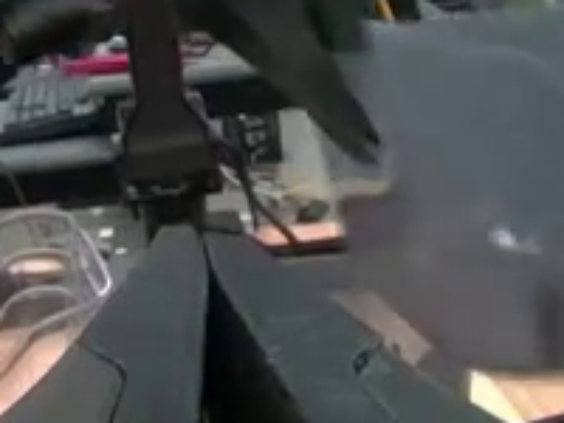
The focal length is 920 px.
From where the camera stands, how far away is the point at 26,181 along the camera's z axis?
0.99m

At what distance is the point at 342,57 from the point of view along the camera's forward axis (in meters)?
0.27

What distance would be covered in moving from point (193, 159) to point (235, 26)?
474 mm

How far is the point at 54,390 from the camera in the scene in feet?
0.22

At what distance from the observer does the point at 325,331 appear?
0.08m

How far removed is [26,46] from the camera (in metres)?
0.28

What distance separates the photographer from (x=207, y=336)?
0.08 meters

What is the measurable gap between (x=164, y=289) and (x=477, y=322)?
173 mm

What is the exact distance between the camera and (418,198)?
0.839 ft

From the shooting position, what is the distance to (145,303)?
82 millimetres

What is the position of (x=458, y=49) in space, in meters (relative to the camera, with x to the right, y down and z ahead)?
(0.045, -0.043, 0.247)

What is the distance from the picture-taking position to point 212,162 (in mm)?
751

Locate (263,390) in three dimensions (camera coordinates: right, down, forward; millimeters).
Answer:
(-2, 15, 80)

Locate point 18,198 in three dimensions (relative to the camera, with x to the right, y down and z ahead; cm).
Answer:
(-29.5, -1.3, 99.6)
